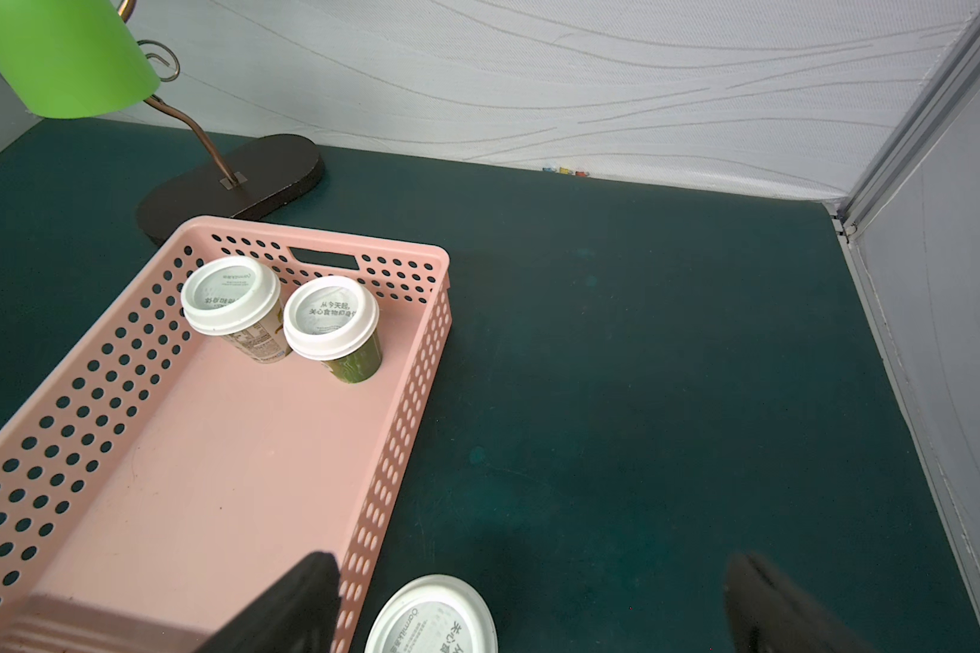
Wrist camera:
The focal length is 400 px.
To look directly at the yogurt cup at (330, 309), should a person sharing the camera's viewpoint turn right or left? left
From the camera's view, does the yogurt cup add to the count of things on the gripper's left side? yes
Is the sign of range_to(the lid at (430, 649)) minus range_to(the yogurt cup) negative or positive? negative
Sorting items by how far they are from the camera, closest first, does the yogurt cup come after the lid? yes
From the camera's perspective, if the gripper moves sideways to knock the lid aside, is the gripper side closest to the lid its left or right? left
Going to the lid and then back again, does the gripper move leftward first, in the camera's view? yes
